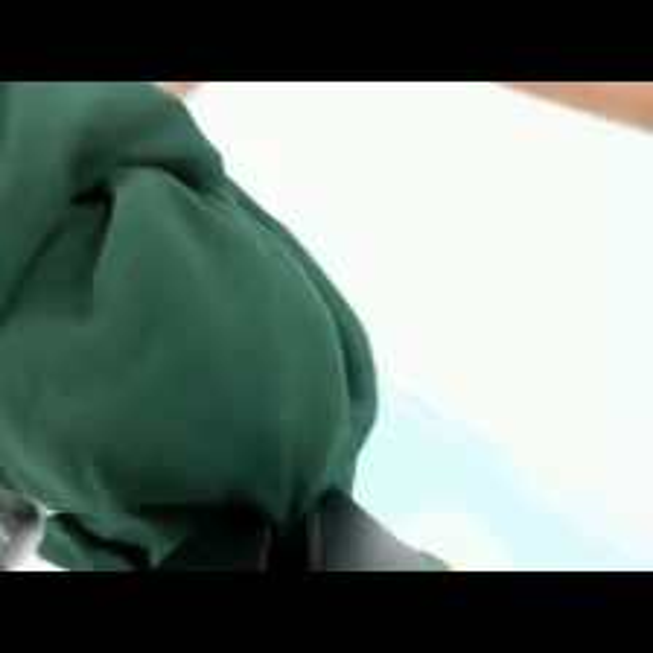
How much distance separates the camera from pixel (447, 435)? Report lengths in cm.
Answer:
It's about 62.2 cm away.
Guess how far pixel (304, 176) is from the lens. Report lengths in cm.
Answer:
I'd estimate 81.0 cm.
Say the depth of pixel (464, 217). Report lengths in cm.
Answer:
It's about 71.3 cm away.
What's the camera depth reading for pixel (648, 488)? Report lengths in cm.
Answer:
55.0 cm, roughly.
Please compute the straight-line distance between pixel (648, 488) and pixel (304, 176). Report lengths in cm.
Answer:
Approximately 50.0 cm.
